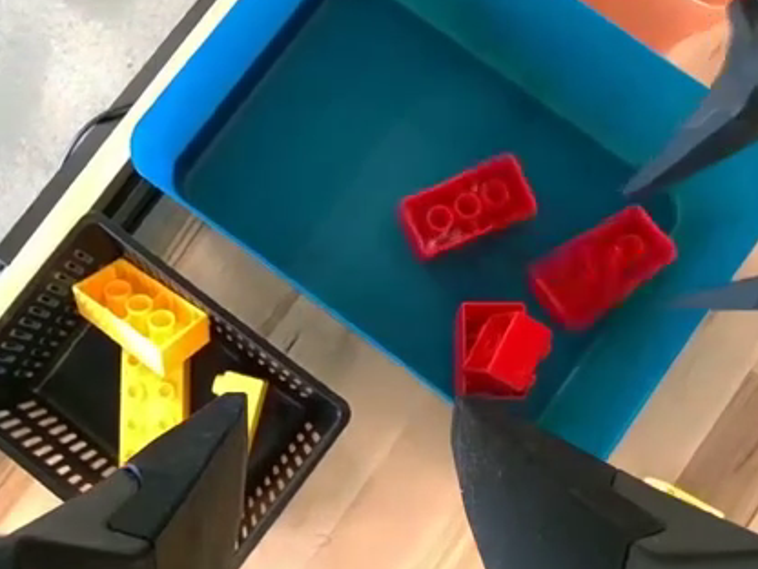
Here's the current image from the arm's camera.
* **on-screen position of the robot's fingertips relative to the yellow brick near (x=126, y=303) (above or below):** below
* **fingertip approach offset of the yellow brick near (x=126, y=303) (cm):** 17.9
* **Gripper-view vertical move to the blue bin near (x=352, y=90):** up
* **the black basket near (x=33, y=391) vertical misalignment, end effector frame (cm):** down by 8.7
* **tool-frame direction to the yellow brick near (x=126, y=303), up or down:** down
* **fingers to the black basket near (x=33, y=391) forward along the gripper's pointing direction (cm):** 18.6
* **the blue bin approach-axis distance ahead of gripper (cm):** 26.2
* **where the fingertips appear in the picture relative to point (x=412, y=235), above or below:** below
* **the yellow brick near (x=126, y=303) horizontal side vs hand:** left
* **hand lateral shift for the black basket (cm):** left by 15.7
